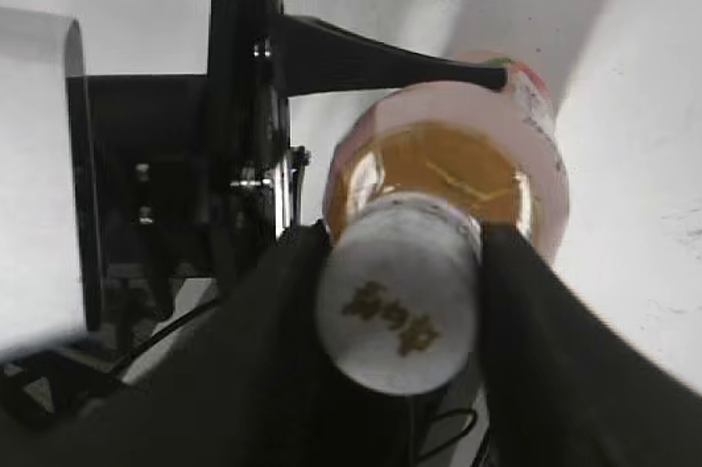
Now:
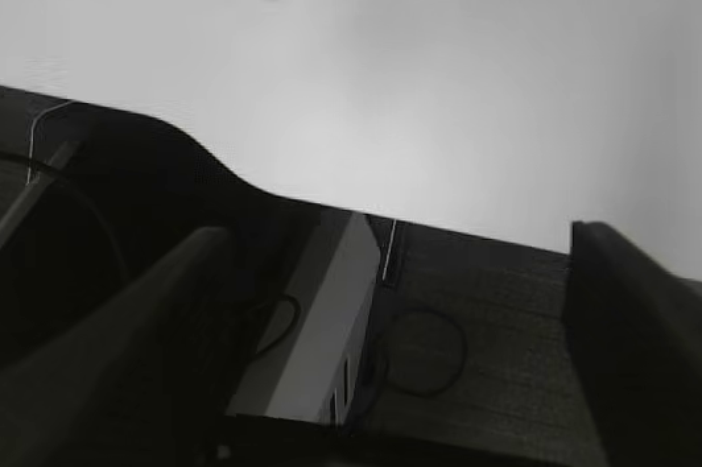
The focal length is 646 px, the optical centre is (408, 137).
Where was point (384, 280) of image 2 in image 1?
hidden
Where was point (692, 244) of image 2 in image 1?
out of view
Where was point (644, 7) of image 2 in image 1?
out of view
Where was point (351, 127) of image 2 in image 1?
out of view
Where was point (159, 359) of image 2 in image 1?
on the gripper
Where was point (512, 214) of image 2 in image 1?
out of view
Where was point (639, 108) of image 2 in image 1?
out of view
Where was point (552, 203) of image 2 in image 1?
out of view
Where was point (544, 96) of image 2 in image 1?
out of view
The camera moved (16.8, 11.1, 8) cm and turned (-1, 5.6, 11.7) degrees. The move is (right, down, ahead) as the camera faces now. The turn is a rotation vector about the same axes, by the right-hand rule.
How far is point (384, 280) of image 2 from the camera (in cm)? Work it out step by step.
Match in image 1: hidden, so can't triangulate
Estimated depth ≈ 96.9 cm
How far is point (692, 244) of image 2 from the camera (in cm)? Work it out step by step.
Match in image 1: out of view, so can't triangulate
Estimated depth ≈ 28.0 cm
